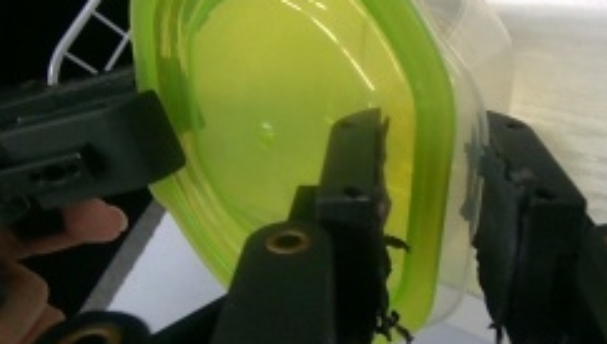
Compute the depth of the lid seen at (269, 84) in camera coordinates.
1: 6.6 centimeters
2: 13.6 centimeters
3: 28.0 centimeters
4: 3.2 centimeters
2

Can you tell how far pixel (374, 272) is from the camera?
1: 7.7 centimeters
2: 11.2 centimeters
1

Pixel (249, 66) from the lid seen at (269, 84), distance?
0.7 centimeters

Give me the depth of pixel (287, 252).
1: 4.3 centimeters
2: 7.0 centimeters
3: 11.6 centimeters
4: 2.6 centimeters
2

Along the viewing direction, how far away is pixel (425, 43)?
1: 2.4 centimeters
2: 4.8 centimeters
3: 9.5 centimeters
3

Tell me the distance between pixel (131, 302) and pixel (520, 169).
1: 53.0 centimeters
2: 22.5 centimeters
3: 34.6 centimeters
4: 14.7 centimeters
1

